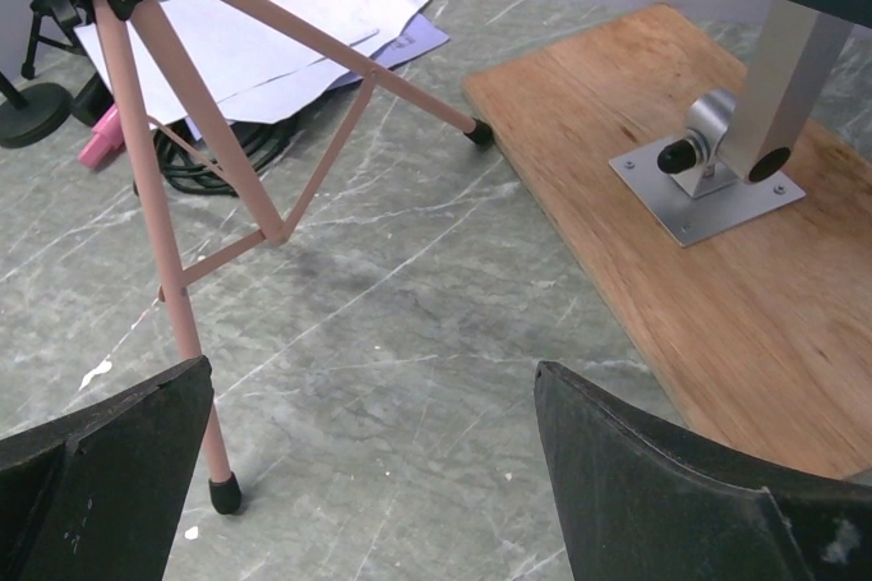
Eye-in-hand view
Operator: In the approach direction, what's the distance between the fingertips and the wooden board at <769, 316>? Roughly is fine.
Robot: About 14 centimetres
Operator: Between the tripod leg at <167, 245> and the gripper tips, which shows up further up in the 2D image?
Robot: The tripod leg at <167, 245>
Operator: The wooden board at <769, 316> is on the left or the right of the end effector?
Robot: Right
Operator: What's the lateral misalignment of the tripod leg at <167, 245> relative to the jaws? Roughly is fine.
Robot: 12 centimetres left
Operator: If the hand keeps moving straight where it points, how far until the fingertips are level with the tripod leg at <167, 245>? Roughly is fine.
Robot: About 14 centimetres
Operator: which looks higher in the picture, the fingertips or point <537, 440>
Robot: The fingertips
